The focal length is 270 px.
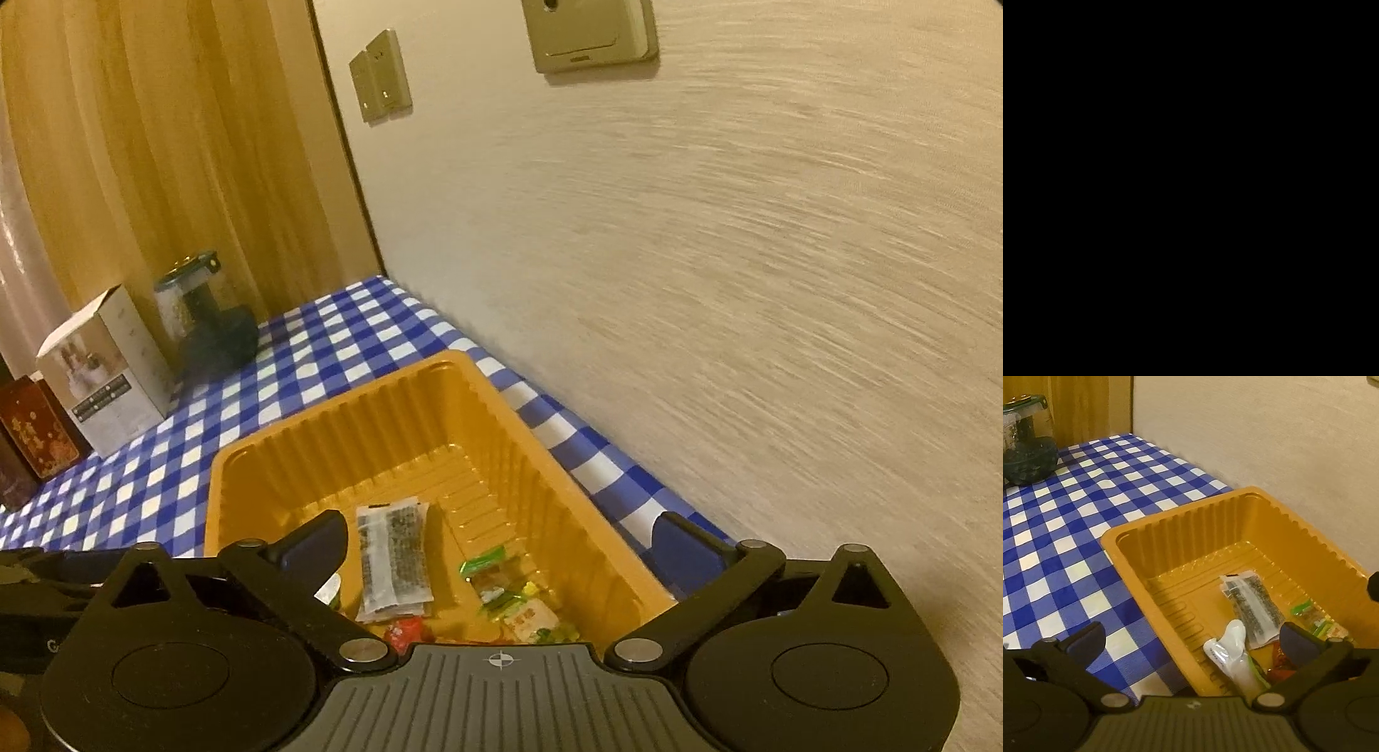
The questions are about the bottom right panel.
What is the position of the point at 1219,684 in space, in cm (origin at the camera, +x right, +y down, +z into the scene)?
(2.5, 10.5, 21.5)

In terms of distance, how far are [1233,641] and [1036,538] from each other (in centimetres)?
29.4

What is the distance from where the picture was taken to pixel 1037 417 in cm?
35.5

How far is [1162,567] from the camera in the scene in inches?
11.66

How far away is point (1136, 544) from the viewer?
0.264 meters

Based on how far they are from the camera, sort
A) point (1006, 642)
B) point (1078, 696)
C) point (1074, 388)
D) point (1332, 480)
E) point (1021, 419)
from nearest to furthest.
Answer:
point (1078, 696) < point (1006, 642) < point (1332, 480) < point (1021, 419) < point (1074, 388)

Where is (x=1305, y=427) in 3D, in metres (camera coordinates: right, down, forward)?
(0.150, -0.178, 0.293)

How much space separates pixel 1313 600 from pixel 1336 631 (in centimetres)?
5.3

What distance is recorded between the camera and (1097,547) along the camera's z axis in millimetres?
325

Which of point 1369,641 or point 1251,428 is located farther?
point 1251,428

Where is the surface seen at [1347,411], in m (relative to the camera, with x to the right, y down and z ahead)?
(0.185, -0.180, 0.237)

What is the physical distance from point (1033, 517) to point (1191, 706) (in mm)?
401

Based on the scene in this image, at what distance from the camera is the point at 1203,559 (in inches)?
12.67

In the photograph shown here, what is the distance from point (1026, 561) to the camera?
0.980 feet

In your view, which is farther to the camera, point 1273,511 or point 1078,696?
point 1273,511

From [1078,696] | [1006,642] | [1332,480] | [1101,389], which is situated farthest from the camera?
[1101,389]

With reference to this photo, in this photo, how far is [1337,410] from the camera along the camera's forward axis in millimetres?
246

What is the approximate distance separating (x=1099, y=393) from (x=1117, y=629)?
1.753 feet

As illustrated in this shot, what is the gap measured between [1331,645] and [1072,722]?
0.090m

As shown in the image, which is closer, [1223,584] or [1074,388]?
[1223,584]

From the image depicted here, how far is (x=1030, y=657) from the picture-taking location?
0.078 meters

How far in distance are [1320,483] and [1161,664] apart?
29.4 centimetres

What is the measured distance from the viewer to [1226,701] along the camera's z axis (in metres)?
0.061
